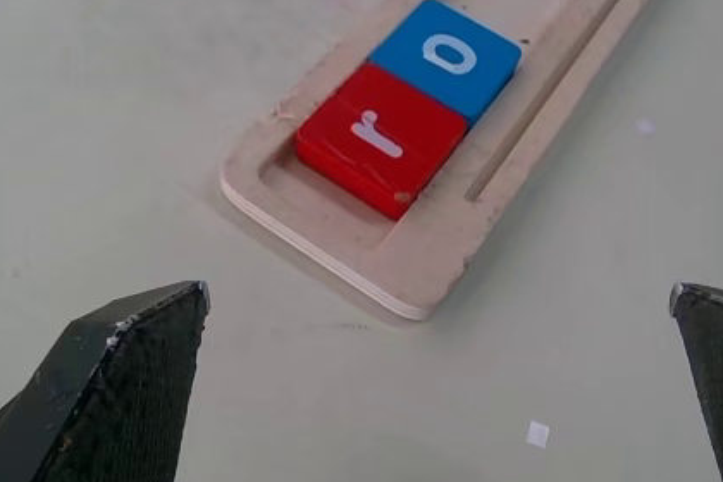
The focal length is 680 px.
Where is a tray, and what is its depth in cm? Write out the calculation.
Location: (519, 81)
Edges: (367, 14), (551, 141)
Size in pixels = √((551 - 367)² + (141 - 14)²) = 224 px
Actual size ≈ 6.2 cm
Depth = focal length × actual size / size in pixels = 680 × 6.2 / 224 = 18.8 cm
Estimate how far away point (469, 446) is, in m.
0.141
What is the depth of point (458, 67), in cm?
17.7
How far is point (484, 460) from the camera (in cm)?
14.0
